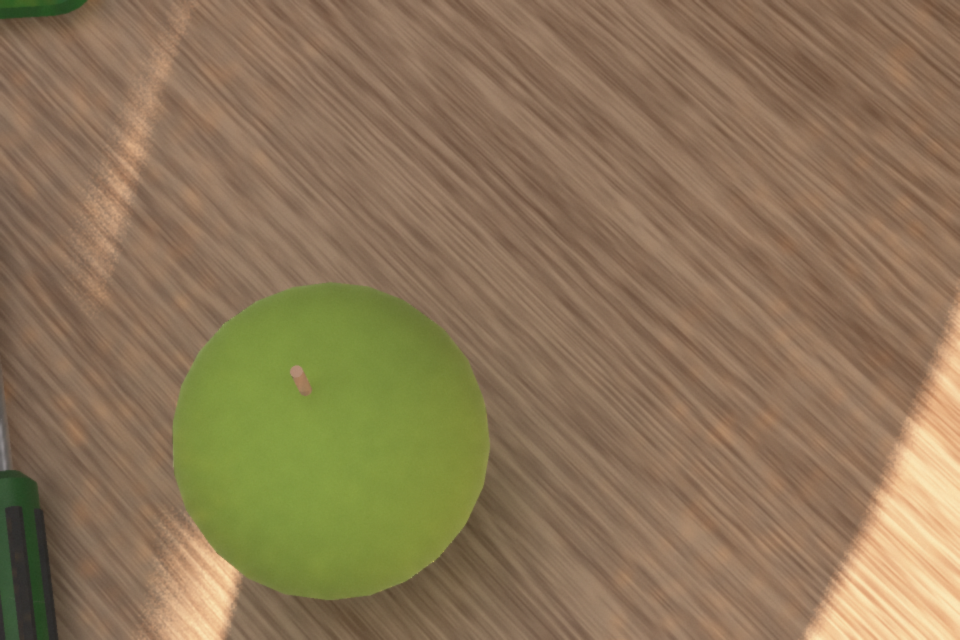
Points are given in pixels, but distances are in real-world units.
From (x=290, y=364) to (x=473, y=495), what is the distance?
1.90 inches

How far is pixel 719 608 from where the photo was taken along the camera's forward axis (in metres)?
0.451

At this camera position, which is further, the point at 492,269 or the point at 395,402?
the point at 492,269

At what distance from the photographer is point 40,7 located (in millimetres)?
520

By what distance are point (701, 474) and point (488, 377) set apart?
53mm

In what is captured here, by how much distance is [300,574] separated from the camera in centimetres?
42.2

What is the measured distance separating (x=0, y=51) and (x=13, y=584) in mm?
143

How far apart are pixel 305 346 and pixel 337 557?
0.042m

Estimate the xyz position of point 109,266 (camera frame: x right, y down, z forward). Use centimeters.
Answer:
(-8.8, -1.3, 49.7)

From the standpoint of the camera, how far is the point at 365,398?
413 millimetres

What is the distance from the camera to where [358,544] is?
41.6 centimetres

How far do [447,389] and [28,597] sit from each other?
0.106 meters

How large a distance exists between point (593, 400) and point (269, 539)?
0.298ft

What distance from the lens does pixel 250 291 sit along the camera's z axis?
0.491 m

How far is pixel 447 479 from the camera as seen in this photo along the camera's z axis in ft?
1.382

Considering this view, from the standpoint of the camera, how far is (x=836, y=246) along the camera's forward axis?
18.91 inches

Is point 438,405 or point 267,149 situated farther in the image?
point 267,149

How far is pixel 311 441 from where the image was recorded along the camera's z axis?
1.348ft

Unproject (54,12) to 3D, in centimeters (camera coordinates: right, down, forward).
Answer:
(-10.6, -7.6, 52.2)

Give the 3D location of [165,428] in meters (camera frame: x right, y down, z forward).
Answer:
(-0.072, 0.025, 0.480)
